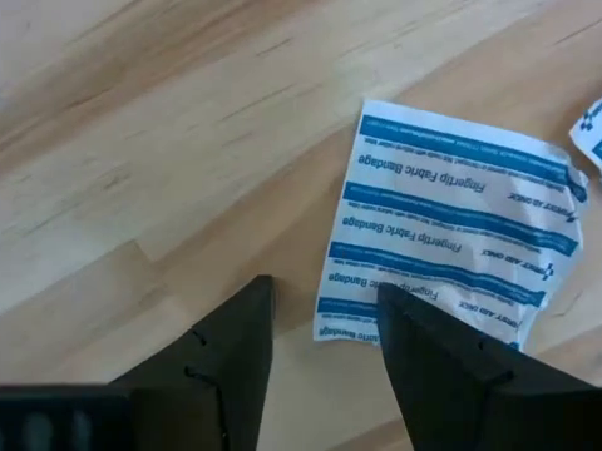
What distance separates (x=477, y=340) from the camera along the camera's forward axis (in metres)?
0.074

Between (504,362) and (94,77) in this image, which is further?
(94,77)

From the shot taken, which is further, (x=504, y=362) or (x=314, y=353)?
(x=314, y=353)

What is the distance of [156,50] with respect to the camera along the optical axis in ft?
0.284

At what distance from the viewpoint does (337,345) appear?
0.370 feet

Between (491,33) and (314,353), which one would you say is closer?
(491,33)

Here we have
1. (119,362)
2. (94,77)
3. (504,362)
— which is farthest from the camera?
(119,362)

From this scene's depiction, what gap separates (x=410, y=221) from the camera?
101 mm

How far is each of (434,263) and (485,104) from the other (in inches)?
1.56

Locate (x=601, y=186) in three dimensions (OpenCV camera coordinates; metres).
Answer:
(0.072, -0.010, 0.100)

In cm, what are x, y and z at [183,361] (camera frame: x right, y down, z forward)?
(-1.9, 2.2, 6.3)

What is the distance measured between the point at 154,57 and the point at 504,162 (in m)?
0.083

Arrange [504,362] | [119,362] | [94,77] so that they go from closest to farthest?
[504,362] < [94,77] < [119,362]

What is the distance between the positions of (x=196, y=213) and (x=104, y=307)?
0.037m

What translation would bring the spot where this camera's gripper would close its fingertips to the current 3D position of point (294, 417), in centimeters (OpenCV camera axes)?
(-0.8, 3.7, 1.1)

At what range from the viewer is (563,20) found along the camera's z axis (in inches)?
3.46

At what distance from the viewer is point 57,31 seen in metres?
0.084

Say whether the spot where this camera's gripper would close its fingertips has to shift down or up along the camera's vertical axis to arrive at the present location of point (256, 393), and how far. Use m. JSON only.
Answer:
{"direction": "down", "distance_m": 0.019}

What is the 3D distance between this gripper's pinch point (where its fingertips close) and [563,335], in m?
0.068

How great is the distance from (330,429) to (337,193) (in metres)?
0.074

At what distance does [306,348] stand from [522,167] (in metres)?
0.072

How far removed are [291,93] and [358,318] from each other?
2.35 inches

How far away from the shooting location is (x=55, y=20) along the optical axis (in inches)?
3.29

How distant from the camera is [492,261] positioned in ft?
0.345

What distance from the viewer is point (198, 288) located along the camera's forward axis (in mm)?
105

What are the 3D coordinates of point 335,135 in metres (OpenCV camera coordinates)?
(0.008, -0.021, 0.094)

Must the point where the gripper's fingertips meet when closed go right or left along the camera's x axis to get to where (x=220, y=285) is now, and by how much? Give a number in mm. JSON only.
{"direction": "left", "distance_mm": 27}
